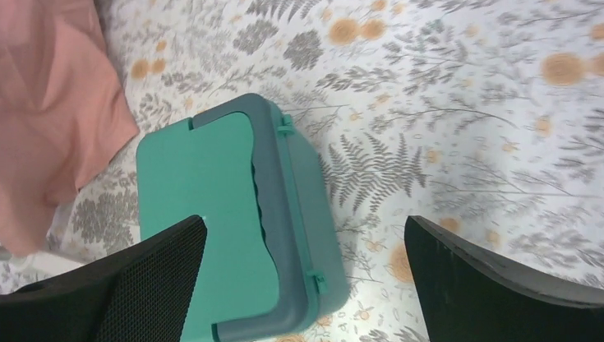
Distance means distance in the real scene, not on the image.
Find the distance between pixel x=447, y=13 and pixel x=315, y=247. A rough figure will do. 34cm
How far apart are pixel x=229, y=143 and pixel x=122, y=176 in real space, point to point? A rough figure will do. 34cm
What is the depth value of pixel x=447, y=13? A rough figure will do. 44cm
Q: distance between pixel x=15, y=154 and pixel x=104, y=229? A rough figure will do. 16cm
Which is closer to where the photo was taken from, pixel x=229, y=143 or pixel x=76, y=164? pixel x=229, y=143
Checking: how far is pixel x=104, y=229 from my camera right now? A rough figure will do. 55cm
